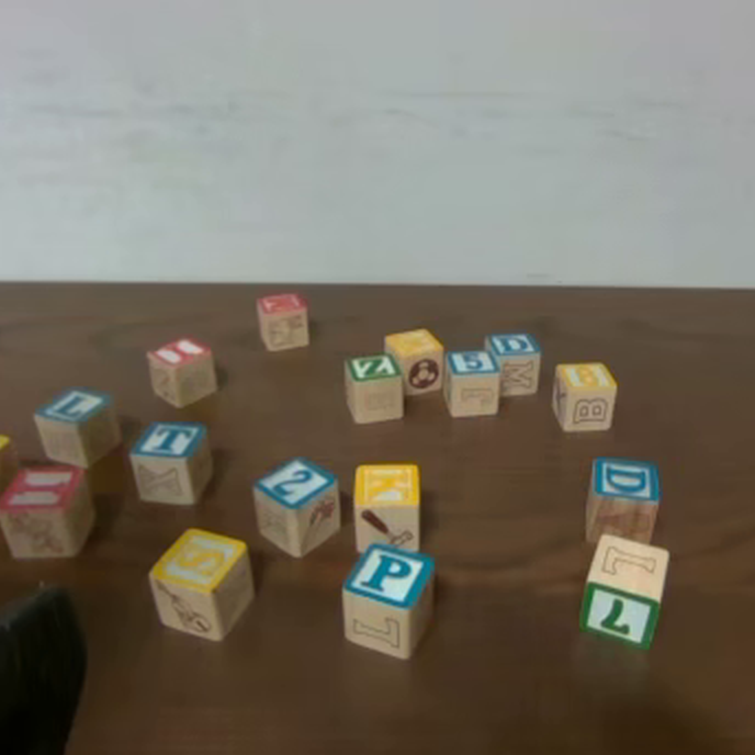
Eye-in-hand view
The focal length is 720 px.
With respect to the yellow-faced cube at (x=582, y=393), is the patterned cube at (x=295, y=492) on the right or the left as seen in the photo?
left
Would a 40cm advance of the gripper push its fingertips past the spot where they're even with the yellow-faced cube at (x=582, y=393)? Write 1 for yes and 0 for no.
1
